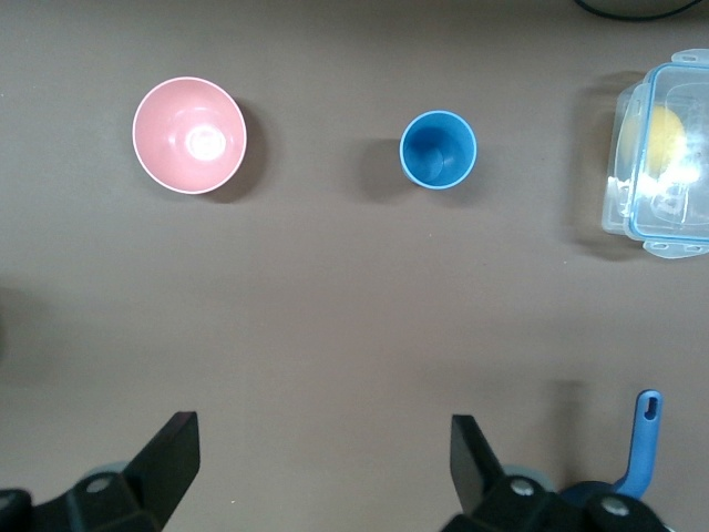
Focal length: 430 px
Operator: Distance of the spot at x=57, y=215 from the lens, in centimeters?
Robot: The spot at x=57, y=215 lies at roughly 56.8 centimeters from the camera.
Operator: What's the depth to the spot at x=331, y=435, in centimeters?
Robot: The estimated depth of the spot at x=331, y=435 from the camera is 60.6 centimeters.
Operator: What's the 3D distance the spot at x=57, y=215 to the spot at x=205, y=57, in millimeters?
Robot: The 3D distance between the spot at x=57, y=215 and the spot at x=205, y=57 comes to 289 millimeters.
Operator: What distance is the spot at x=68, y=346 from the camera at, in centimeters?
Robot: Seen from the camera, the spot at x=68, y=346 lies at a depth of 58.9 centimeters.
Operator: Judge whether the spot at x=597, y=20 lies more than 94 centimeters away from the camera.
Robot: No
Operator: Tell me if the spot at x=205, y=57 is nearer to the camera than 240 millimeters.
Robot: No
